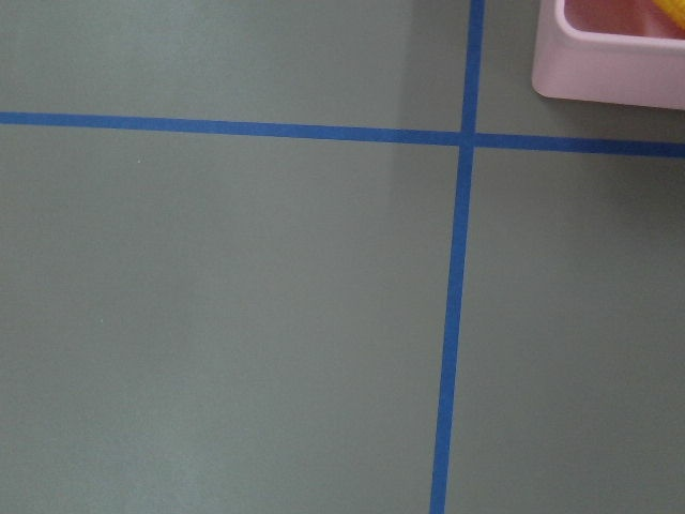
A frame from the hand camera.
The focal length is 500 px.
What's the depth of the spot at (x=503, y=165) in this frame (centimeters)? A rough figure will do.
approx. 34 cm

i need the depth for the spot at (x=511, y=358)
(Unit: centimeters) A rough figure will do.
approx. 33 cm

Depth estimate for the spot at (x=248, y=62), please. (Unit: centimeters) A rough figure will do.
approx. 37 cm

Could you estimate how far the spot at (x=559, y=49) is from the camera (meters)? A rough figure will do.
approx. 0.26 m

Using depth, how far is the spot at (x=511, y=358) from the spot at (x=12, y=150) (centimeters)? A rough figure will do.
approx. 41 cm

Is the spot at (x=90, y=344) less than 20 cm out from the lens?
nope

